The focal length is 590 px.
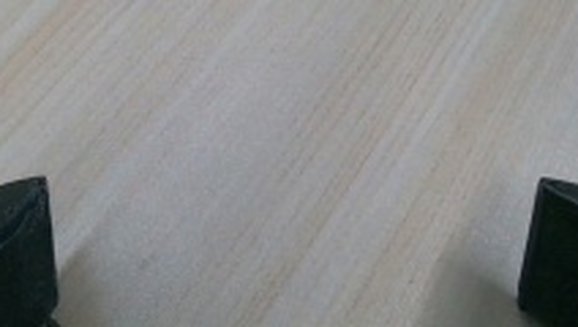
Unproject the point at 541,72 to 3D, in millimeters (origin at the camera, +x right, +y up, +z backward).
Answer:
(54, 20, -133)

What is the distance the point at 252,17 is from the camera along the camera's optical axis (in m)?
0.13

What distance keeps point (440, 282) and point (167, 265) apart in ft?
0.16

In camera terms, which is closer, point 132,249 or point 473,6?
point 132,249

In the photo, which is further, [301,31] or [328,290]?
[301,31]

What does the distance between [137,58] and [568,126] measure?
91mm

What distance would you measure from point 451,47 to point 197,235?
70 mm

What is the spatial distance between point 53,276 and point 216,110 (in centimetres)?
5.1

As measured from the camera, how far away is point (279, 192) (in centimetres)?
11.4

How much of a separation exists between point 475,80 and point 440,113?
12 millimetres

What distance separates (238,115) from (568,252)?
6.5 centimetres

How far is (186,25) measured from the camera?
0.432ft

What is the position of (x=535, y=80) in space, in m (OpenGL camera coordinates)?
(0.052, 0.018, -0.132)

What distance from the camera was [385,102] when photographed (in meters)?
0.13

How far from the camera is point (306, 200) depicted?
0.372 feet

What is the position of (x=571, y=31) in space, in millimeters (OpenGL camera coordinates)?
(63, 30, -139)

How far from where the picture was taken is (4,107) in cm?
11.7

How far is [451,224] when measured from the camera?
4.48 inches

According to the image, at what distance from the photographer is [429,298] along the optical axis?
0.11 meters

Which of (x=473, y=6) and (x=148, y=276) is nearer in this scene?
(x=148, y=276)

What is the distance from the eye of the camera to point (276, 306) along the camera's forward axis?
10.3 cm
